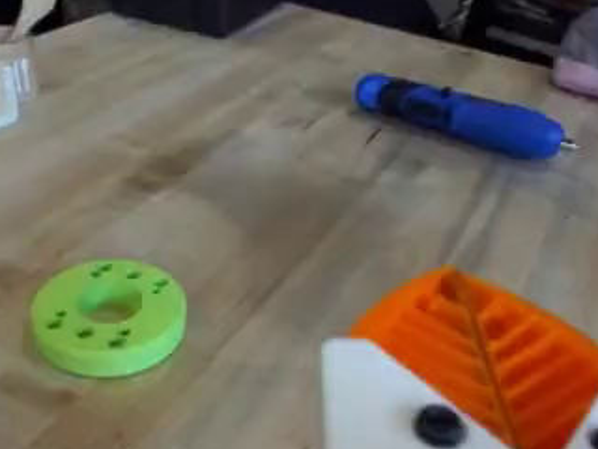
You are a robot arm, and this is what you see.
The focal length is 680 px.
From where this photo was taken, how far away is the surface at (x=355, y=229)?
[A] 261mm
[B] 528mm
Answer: [B]
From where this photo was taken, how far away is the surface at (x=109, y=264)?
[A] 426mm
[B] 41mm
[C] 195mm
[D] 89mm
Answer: [A]
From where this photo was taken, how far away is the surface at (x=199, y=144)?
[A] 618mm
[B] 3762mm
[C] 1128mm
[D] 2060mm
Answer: [A]
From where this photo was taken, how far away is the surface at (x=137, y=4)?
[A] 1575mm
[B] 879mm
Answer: [B]
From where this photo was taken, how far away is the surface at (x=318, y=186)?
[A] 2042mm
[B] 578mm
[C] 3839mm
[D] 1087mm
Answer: [B]
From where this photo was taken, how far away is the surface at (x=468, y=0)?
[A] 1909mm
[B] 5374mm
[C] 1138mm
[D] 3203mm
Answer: [A]
